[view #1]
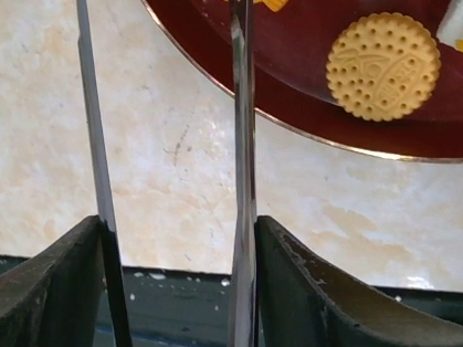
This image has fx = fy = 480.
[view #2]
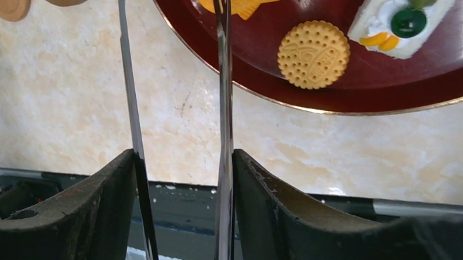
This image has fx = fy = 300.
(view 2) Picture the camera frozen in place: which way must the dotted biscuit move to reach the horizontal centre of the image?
left
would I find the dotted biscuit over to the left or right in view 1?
right
